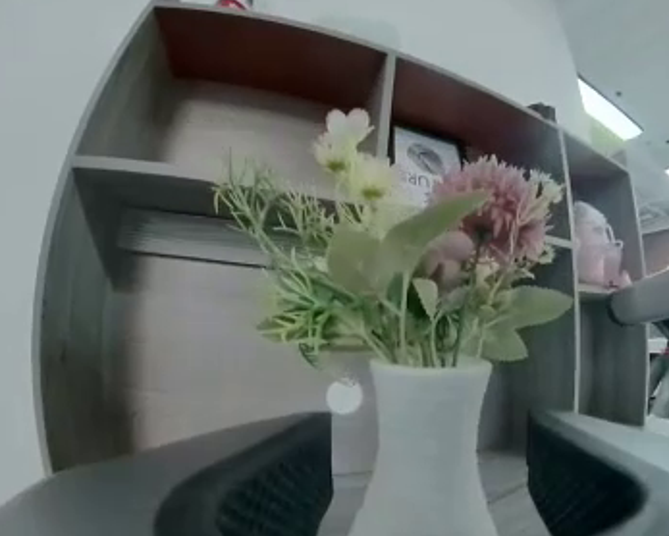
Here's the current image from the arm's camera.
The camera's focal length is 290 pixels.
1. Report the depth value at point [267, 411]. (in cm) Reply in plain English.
Point [267, 411] appears at a camera distance of 35.9 cm.
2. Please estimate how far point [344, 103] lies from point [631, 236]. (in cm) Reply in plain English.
Point [344, 103] and point [631, 236] sit about 62.7 cm from each other.
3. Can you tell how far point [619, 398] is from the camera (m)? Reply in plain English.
Point [619, 398] is at a depth of 0.364 m.
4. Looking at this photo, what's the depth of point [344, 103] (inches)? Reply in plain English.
Point [344, 103] lies at roughly 15.8 in from the camera.
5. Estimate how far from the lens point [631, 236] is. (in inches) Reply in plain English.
The z-distance from the camera to point [631, 236] is 15.7 in.
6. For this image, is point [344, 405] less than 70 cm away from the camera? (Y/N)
Y
